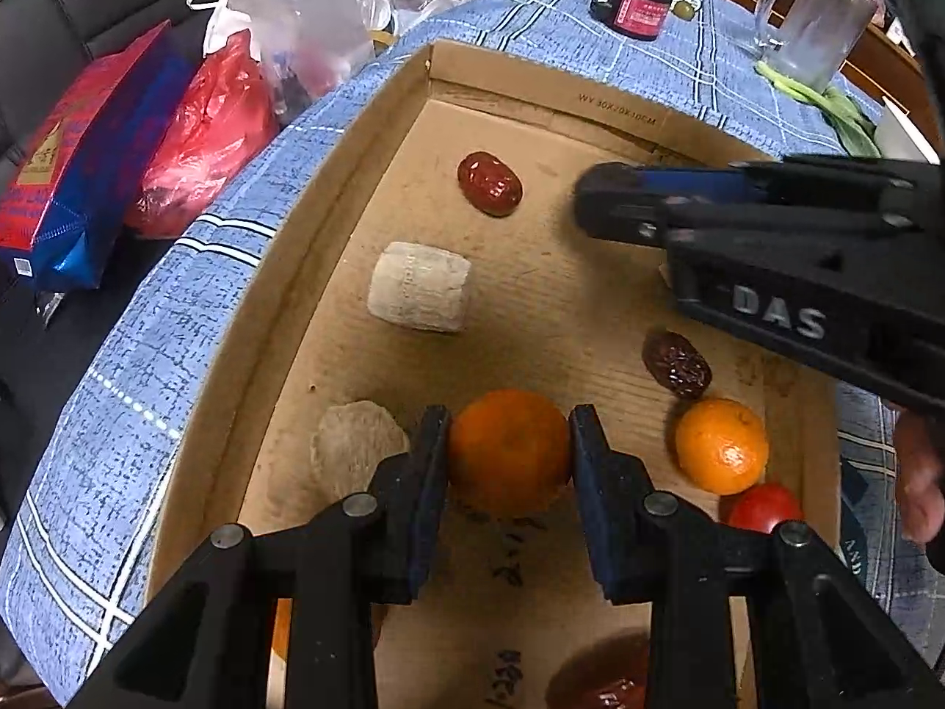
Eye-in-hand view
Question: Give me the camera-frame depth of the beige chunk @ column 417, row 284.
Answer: 139 mm

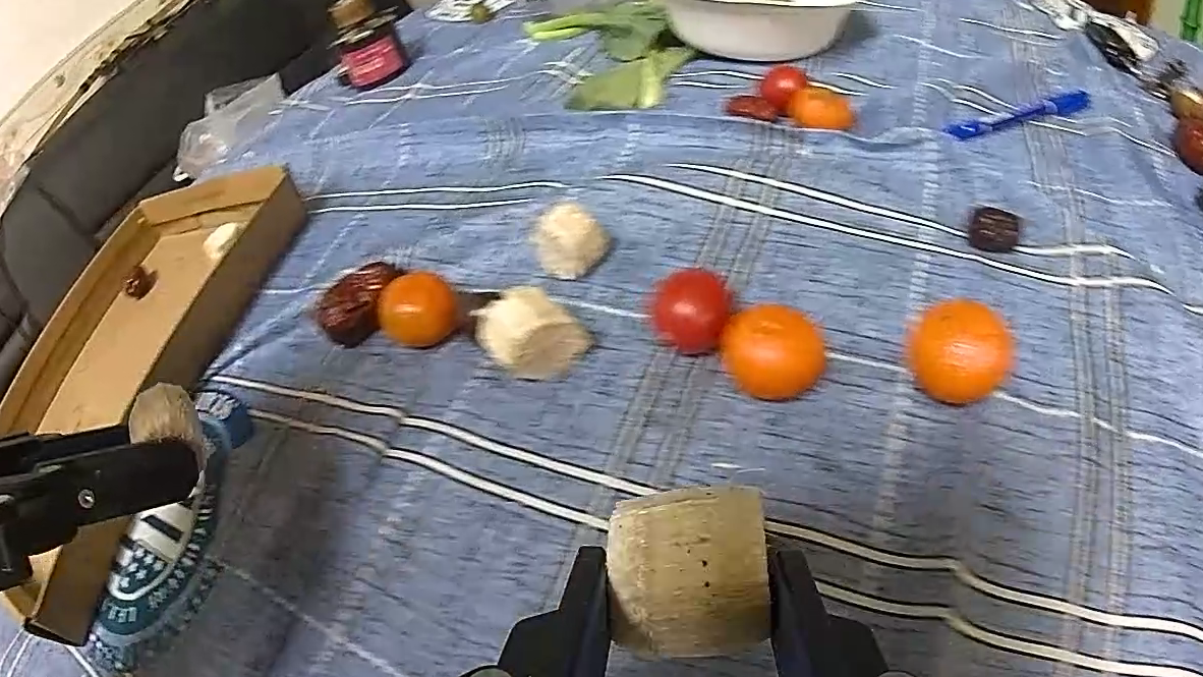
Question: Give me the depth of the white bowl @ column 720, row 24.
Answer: 329 mm

